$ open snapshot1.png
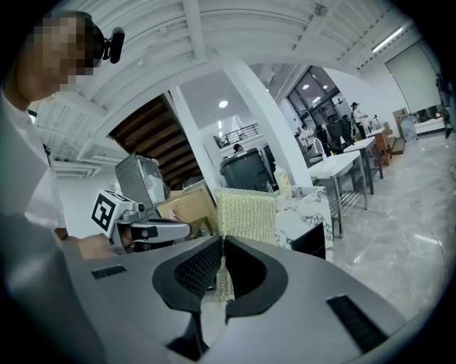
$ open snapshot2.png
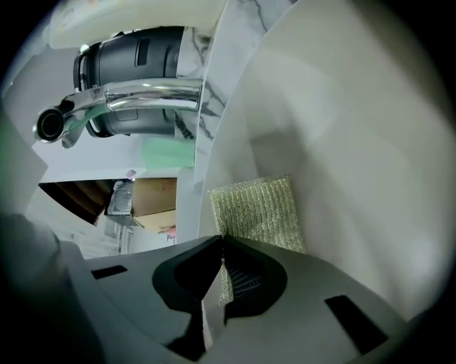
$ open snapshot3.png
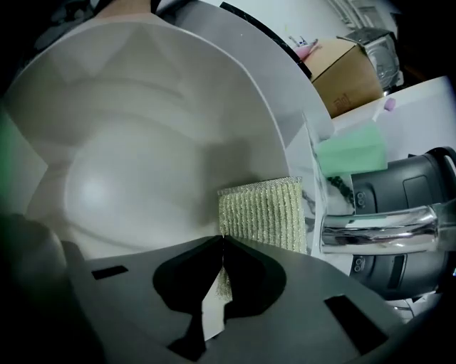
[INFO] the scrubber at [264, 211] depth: 11.2 cm
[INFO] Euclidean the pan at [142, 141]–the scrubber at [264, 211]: 16.1 cm
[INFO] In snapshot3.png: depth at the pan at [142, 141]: 10.4 cm
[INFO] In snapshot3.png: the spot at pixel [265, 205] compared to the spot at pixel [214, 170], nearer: the spot at pixel [265, 205]
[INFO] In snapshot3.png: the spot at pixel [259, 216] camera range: 11.1 cm
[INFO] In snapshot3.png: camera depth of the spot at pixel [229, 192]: 13.1 cm
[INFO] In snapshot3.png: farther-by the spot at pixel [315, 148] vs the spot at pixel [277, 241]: 2.7 cm
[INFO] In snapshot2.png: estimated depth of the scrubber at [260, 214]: 11.8 cm
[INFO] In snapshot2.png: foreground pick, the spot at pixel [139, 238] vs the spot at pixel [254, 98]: the spot at pixel [254, 98]
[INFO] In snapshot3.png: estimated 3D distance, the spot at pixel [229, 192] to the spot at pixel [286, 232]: 7.9 cm
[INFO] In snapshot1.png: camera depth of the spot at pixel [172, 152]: 231.4 cm
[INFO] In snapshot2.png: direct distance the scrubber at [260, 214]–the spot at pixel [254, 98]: 12.6 cm
